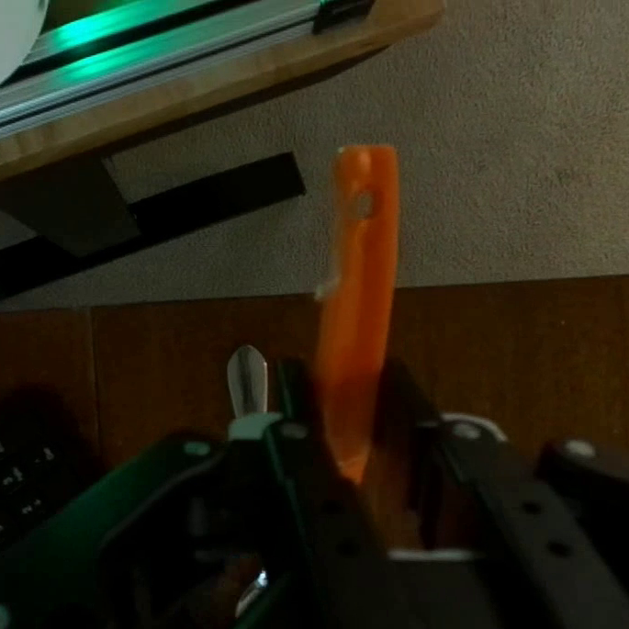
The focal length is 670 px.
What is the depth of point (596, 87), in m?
1.193
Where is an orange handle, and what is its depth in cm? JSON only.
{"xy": [359, 301], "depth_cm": 15.4}
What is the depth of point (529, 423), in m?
0.405
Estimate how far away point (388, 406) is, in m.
0.155
